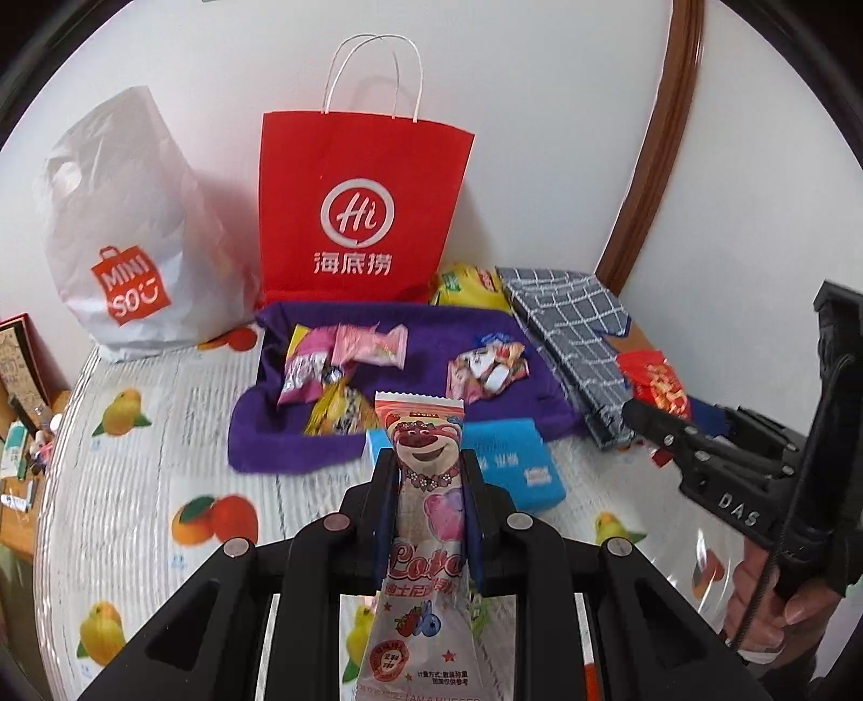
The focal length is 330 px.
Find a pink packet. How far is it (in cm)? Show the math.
Position in the image: (357, 344)
Opposite edges: (335, 342), (405, 347)
Size in pixels = √((405 − 335)² + (347 − 342)²) = 70 px
Real size ≈ 6.8 cm
Distance = focal length × real size / size in pixels = 330 × 6.8 / 70 = 32.1 cm
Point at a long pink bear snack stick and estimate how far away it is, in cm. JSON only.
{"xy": [420, 653], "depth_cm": 6.7}
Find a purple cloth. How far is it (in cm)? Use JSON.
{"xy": [265, 434], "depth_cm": 25.0}
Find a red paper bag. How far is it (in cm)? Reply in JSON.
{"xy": [357, 196], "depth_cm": 32.1}
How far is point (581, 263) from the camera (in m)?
0.655
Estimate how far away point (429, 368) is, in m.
0.400
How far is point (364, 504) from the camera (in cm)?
8.5
